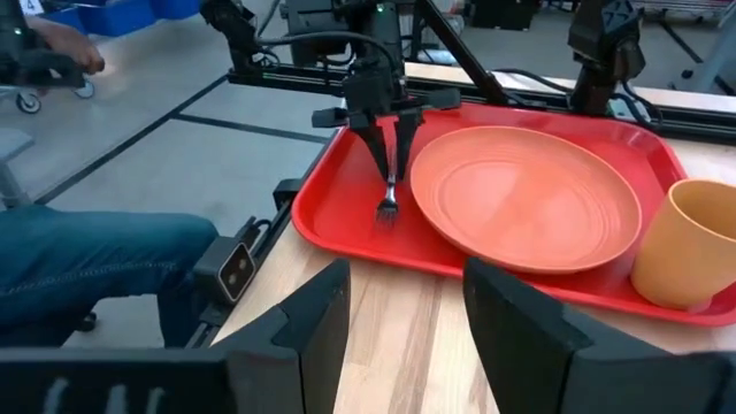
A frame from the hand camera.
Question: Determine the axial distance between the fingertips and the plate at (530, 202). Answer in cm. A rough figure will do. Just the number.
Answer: 31

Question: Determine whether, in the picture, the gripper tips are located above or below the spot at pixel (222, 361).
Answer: above

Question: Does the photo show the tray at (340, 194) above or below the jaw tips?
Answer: above

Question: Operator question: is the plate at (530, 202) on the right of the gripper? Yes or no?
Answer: yes

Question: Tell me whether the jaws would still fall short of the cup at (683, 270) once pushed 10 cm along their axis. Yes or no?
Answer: yes

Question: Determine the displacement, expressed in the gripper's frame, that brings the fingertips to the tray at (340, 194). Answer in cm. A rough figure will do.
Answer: 5 left, 9 down and 34 forward

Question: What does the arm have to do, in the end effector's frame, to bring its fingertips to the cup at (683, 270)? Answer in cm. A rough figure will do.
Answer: 25 right, 10 down and 17 forward

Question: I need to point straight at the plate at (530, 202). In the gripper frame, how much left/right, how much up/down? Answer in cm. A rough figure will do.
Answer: 17 right and 9 down

